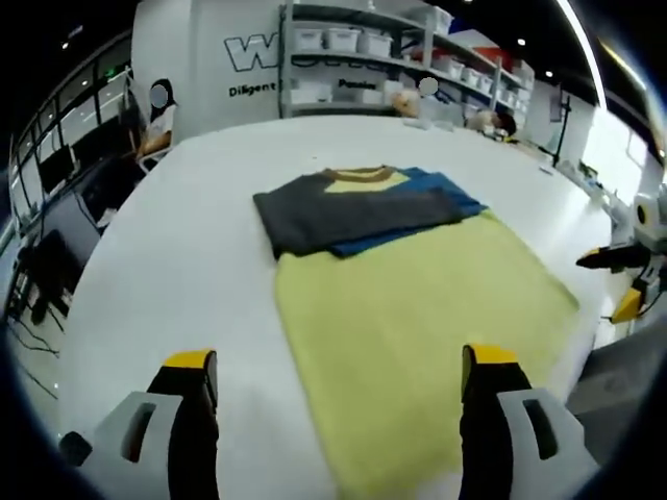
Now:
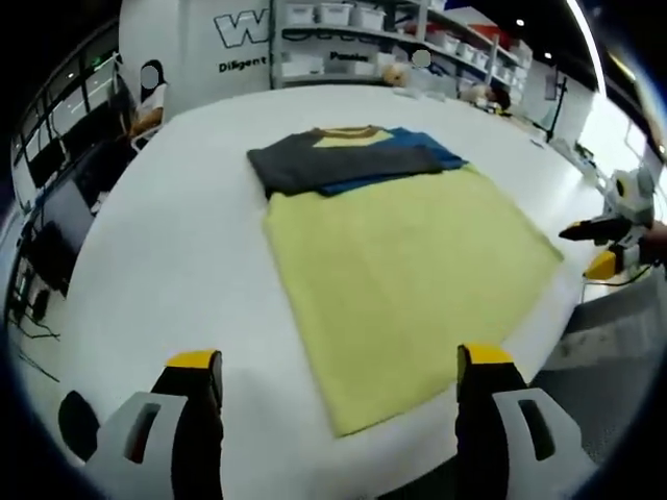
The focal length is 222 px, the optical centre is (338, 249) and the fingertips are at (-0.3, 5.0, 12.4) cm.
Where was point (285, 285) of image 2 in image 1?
[294, 358]
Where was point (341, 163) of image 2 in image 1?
[355, 214]
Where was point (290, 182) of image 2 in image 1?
[300, 241]
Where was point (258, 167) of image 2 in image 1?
[266, 218]
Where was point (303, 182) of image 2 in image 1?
[315, 241]
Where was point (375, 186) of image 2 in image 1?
[392, 244]
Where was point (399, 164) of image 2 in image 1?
[417, 214]
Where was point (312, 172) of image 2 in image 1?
[324, 227]
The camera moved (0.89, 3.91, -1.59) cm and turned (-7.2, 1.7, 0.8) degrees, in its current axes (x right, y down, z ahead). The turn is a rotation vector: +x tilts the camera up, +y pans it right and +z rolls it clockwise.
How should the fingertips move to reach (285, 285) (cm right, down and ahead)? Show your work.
Same point in image 1: (294, 358)
Lens distortion: too large to triangulate
Estimated depth ~ 17.4 cm
Right of the camera ~ -4.3 cm
Down from the camera ~ 2.9 cm
From the fingertips = (right, down, depth) - fingertips = (-4.3, 2.9, 17.4) - (-0.3, 5.0, 12.4) = (-4.0, -2.1, 5.0) cm
Between the fingers? no
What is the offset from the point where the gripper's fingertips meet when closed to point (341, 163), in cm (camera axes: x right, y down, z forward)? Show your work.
Same point in image 1: (355, 214)
Lens distortion: too large to triangulate
Estimated depth ~ 29.2 cm
Right of the camera ~ 0.4 cm
Down from the camera ~ -12.0 cm
From the fingertips = (right, down, depth) - fingertips = (0.4, -12.0, 29.2) - (-0.3, 5.0, 12.4) = (0.7, -17.0, 16.8) cm
Between the fingers? no
